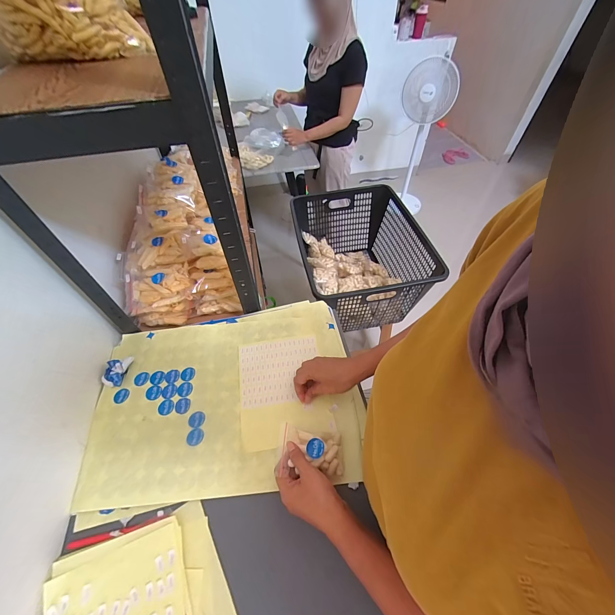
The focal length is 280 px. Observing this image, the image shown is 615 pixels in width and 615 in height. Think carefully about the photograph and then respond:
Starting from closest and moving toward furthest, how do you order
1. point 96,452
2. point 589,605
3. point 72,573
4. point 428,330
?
point 589,605
point 428,330
point 72,573
point 96,452

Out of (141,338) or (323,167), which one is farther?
(323,167)

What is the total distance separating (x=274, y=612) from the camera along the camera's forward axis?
36.1cm

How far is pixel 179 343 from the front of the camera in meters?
0.575

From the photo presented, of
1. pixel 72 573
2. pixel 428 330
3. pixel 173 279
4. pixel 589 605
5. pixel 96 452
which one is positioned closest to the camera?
pixel 589 605

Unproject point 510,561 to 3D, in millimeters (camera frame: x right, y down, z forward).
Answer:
(121, 151, 164)

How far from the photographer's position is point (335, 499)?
355 mm

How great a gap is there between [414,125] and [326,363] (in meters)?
1.832

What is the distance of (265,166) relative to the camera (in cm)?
121.7

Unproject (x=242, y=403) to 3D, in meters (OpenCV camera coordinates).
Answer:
(-0.117, 0.173, 0.499)

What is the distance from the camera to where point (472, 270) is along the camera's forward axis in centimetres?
25.9

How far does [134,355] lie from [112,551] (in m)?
0.315

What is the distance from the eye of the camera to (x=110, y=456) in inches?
17.77

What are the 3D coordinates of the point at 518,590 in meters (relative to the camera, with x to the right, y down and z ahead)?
(0.121, 0.162, 0.158)

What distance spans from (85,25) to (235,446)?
2.120 feet

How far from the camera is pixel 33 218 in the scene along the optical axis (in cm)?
38.6

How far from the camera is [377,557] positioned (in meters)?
0.312

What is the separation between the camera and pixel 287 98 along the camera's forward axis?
1214 millimetres

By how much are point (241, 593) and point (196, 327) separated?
435mm

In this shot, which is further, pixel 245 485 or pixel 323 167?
pixel 323 167

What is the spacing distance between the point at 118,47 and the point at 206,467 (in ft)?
2.143

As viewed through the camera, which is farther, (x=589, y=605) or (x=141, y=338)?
(x=141, y=338)

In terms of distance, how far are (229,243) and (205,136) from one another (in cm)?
17.1
